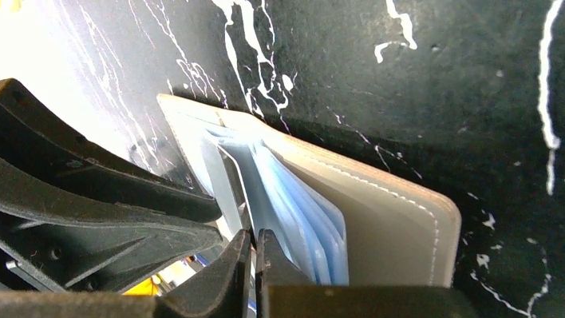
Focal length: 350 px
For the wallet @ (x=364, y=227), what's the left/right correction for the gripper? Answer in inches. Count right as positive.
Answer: 1.4
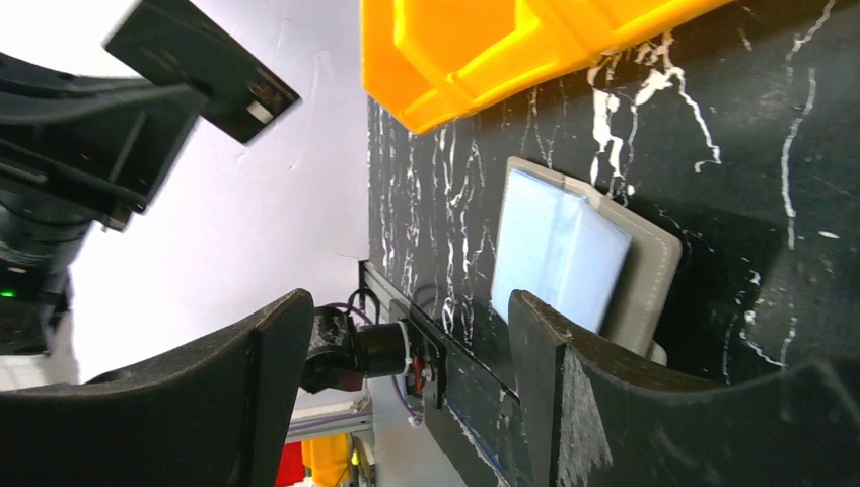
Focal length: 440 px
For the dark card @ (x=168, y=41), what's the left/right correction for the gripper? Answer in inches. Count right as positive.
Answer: -4.8
